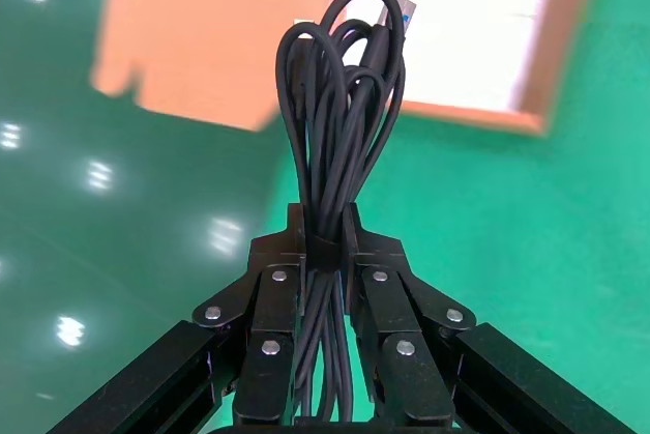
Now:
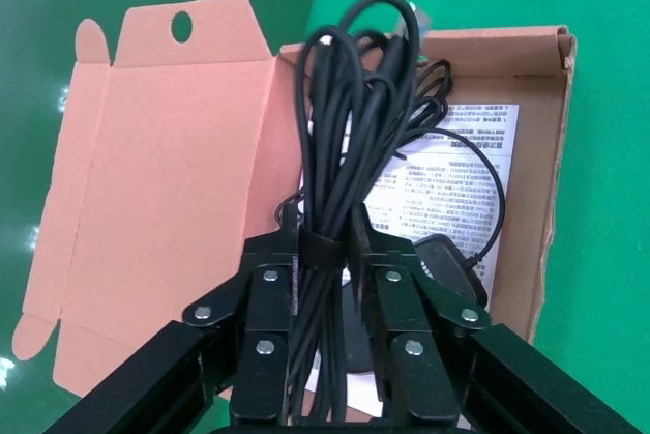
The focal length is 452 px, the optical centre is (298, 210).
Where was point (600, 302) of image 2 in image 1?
out of view
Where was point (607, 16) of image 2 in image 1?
out of view
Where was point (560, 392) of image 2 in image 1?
on the gripper
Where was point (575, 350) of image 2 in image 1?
[611, 25]
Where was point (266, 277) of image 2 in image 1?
on the gripper
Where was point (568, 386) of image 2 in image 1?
on the gripper
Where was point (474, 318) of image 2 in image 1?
on the gripper
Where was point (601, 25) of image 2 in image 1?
out of view
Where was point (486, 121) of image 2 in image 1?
out of view
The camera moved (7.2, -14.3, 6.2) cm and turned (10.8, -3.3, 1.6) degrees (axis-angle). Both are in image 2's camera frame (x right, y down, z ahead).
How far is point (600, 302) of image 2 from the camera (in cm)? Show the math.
In image 1: out of view, so can't triangulate
Estimated depth: about 22.7 cm
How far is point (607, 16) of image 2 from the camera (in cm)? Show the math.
In image 1: out of view, so can't triangulate
Estimated depth: about 23.5 cm
